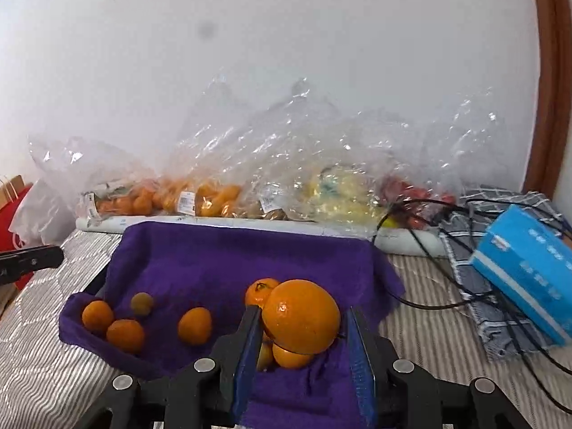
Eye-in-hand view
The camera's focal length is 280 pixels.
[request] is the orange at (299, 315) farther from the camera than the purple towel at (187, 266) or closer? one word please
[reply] closer
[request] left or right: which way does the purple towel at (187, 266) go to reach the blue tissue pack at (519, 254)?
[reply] right
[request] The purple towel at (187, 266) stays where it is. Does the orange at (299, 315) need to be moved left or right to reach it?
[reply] left
